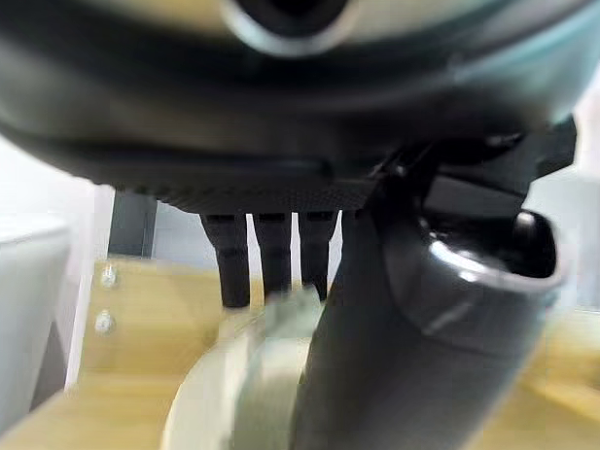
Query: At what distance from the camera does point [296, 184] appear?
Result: Around 6.8cm.
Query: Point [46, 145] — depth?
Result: Somewhere near 5.8cm.
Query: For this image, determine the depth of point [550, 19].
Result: Around 4.6cm.
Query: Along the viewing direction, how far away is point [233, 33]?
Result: Close to 4.7cm.
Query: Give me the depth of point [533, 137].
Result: 6.3cm from the camera.
